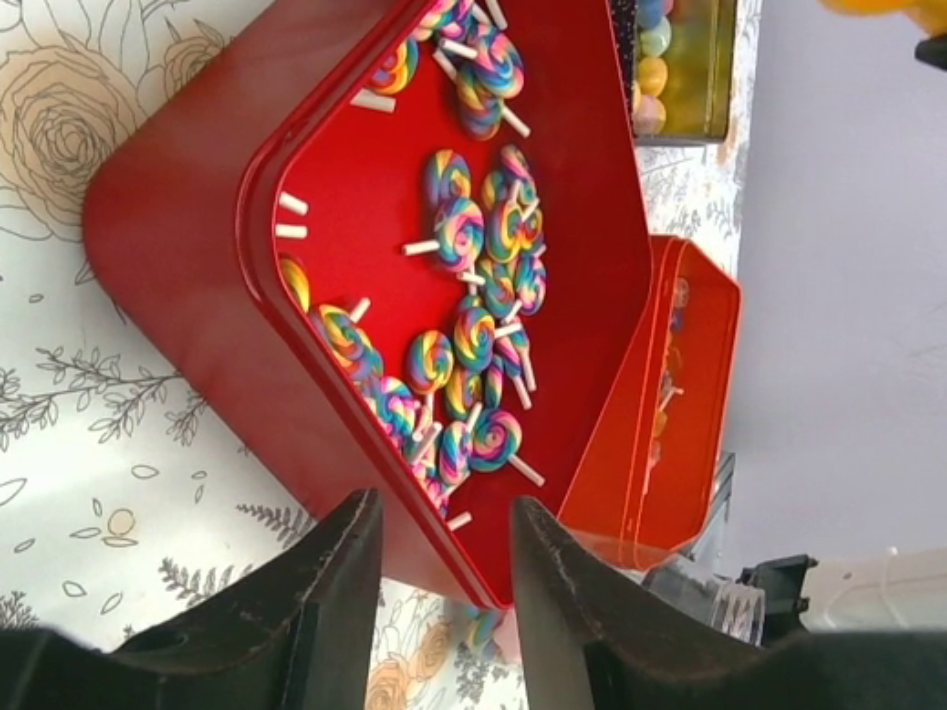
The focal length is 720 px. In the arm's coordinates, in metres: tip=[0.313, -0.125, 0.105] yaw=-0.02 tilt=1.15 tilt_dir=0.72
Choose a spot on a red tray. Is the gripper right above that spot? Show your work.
Red tray: pixel (179, 214)
Spot straight below the gripper: (169, 453)
Gap right in the picture: about -0.021 m
Gap up in the picture: about 0.060 m
Picture right, in the arm's axes = (cos(yaw), sin(yaw)) = (cos(-0.02), sin(-0.02)) = (1.000, -0.020)
Picture up, in the arm's axes = (-sin(yaw), cos(yaw)) = (0.020, 1.000)
Move = gap right * picture right + gap up * picture up = -0.021 * (1.000, -0.020) + 0.060 * (0.020, 1.000) = (-0.020, 0.060) m
Goal = tip + move = (0.313, -0.125) + (-0.020, 0.060) = (0.293, -0.065) m
Length of the move = sqrt((-0.020)^2 + 0.060^2) = 0.063 m
Lined up (within 0.02 m)? 0.063 >= 0.02, so no
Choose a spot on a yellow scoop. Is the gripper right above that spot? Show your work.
Yellow scoop: pixel (942, 15)
Spot straight below the gripper: (169, 453)
Gap right in the picture: about 0.357 m
Gap up in the picture: about 0.180 m
Picture right, in the arm's axes = (cos(yaw), sin(yaw)) = (cos(-0.02), sin(-0.02)) = (1.000, -0.020)
Picture up, in the arm's axes = (-sin(yaw), cos(yaw)) = (0.020, 1.000)
Move = gap right * picture right + gap up * picture up = 0.357 * (1.000, -0.020) + 0.180 * (0.020, 1.000) = (0.361, 0.173) m
Goal = tip + move = (0.313, -0.125) + (0.361, 0.173) = (0.674, 0.048) m
Length of the move = sqrt(0.361^2 + 0.173^2) = 0.400 m
Lined up (within 0.02 m)? 0.400 >= 0.02, so no
